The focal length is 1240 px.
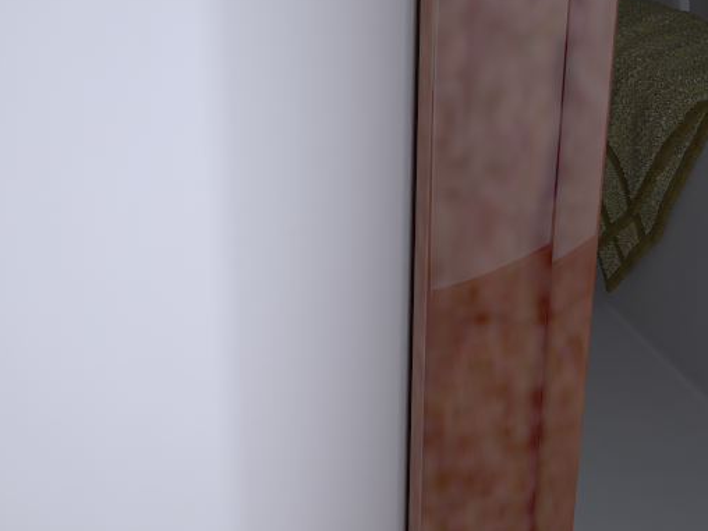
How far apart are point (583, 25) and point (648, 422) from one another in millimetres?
1527

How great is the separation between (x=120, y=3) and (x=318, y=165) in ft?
0.37

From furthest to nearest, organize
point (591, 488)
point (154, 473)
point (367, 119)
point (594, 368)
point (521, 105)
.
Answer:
point (594, 368), point (591, 488), point (154, 473), point (367, 119), point (521, 105)

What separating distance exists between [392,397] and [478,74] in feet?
0.61

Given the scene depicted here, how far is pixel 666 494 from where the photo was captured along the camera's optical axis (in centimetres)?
177

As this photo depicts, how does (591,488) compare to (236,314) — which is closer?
(236,314)

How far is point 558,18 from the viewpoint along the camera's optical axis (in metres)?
0.50

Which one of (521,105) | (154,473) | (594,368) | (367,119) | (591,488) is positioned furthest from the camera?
(594,368)

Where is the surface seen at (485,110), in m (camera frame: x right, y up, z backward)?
(0.05, 0.06, -0.50)

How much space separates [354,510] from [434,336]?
0.45 feet

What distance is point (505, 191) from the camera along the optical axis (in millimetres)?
520

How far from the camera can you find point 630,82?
208cm

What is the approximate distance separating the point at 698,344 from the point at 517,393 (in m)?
1.53

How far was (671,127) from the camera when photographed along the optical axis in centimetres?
196

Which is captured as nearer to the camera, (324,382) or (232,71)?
(232,71)

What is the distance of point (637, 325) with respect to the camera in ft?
7.28

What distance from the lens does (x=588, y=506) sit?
5.71 ft

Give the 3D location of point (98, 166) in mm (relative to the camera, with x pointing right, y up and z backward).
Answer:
(-109, 42, -524)

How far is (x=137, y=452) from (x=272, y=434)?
65 mm

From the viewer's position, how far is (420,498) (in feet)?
1.89

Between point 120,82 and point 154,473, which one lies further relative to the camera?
point 154,473

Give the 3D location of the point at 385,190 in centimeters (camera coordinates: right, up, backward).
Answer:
(1, 3, -56)

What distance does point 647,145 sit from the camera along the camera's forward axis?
6.68 feet
